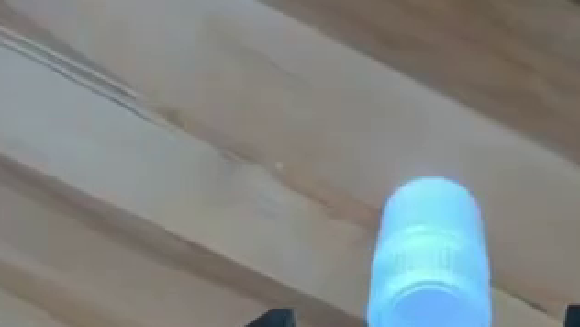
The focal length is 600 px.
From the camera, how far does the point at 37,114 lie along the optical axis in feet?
0.727

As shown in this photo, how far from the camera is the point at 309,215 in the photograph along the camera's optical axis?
211 mm

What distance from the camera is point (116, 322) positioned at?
24.6cm

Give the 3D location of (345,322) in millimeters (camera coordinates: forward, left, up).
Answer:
(223, -22, -61)

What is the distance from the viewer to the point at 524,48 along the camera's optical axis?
176 mm

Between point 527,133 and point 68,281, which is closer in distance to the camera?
point 527,133

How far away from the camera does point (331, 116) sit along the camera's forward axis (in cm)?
19.7

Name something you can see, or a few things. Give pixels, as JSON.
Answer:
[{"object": "white medicine bottle", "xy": [430, 272]}]

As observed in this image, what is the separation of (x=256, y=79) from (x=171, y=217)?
0.062m

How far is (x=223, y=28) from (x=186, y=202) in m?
0.063

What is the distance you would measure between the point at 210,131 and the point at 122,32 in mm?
41

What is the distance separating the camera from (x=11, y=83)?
220 millimetres

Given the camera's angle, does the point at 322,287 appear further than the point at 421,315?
Yes

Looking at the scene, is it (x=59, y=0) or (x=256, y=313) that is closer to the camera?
(x=59, y=0)

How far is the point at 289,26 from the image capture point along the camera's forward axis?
19.1 centimetres

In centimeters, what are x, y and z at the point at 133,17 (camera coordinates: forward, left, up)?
(20.2, 4.8, 4.5)

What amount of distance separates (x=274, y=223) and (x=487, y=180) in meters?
0.076

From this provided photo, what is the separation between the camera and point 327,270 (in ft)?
0.711
